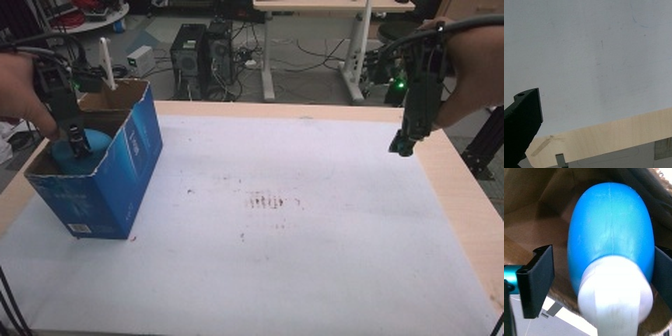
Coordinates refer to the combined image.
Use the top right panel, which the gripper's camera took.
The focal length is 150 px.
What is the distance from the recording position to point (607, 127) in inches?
15.40

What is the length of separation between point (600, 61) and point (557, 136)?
0.222 metres

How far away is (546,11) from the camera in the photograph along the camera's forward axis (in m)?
0.266

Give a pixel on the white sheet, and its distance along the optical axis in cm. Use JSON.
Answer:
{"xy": [605, 52], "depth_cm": 30.5}

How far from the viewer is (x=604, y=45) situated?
11.77 inches

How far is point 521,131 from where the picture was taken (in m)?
0.077

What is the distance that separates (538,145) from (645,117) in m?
0.285

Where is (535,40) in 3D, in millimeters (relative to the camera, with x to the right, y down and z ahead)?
(-96, -79, 284)

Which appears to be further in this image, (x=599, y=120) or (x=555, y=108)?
(x=599, y=120)

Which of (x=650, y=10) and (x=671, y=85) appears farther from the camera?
(x=671, y=85)

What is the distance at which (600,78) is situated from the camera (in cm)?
32.5

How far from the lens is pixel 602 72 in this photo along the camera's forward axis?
321mm

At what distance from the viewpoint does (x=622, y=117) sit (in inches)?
14.64

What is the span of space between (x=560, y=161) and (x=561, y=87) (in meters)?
0.229

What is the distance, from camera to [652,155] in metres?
1.336

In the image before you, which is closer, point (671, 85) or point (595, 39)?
point (595, 39)

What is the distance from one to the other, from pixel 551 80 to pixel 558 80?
0.014 m

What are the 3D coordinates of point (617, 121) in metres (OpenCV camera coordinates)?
(0.076, 0.096, 0.385)
